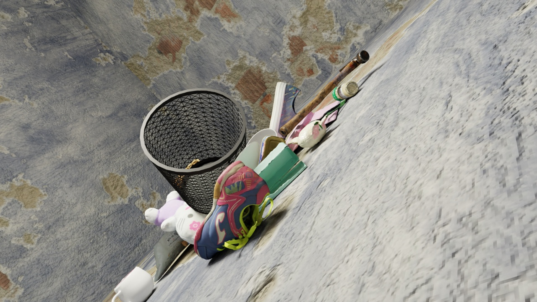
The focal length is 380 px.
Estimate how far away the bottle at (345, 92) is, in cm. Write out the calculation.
Opposite edges: (332, 96), (358, 86)
True size parallel to the image plane ~ 7.5 cm
Size in the image = sqrt((358 - 332)**2 + (96 - 86)**2) = 28 px
Distance from the camera = focal length * true size / size in the image = 380 * 7.5 / 28 = 101.8 cm
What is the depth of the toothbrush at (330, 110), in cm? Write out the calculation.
Opposite edges: (310, 120), (346, 101)
True size parallel to the image plane ~ 9.8 cm
Size in the image = sqrt((346 - 310)**2 + (120 - 101)**2) = 41 px
Distance from the camera = focal length * true size / size in the image = 380 * 9.8 / 41 = 90.8 cm
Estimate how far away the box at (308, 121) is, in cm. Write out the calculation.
Opposite edges: (286, 143), (340, 102)
True size parallel to the image plane ~ 18.4 cm
Size in the image = sqrt((340 - 286)**2 + (143 - 102)**2) = 68 px
Distance from the camera = focal length * true size / size in the image = 380 * 18.4 / 68 = 102.8 cm
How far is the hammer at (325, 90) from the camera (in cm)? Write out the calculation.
Opposite edges: (280, 134), (367, 52)
True size parallel to the image plane ~ 31.7 cm
Size in the image = sqrt((367 - 280)**2 + (134 - 52)**2) = 120 px
Distance from the camera = focal length * true size / size in the image = 380 * 31.7 / 120 = 100.4 cm
